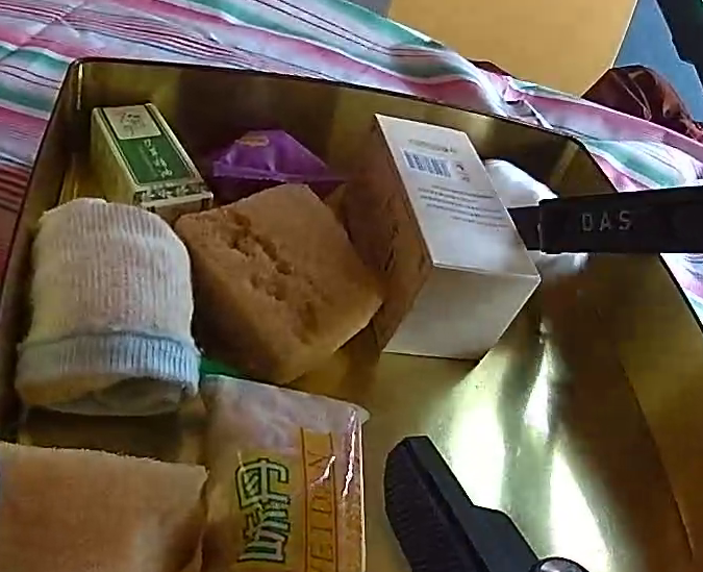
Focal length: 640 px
how far is the rolled sock seen at (x=106, y=311) from the sponge-like cake seen at (x=272, y=274) in real life
Round it. Tell me briefly. They're about 0.07 m apart.
So how far away from us is the sponge-like cake seen at (x=272, y=274) in this picture? Round it. Tell me briefly. About 0.22 m.
I need to know which of the WEIDAN snack packet seen at (x=278, y=540) and the white box seen at (x=450, y=238) is farther from the camera. Tell me briefly. The white box is farther.
Tell me the distance between the green box seen at (x=148, y=155) and the purple wrapper seen at (x=260, y=158). Round it. Tell me briefly. About 0.05 m apart.
the depth at the point at (x=372, y=560)? Round it. Tell me briefly. 0.20 m or so.
From where this photo was taken, how far away is the green box seen at (x=148, y=155)? Round it. Tell me briefly. Somewhere near 0.25 m.
Estimate the distance between the camera and the rolled sock seen at (x=106, y=311). Round it. Tell me briefly. Approximately 0.18 m.
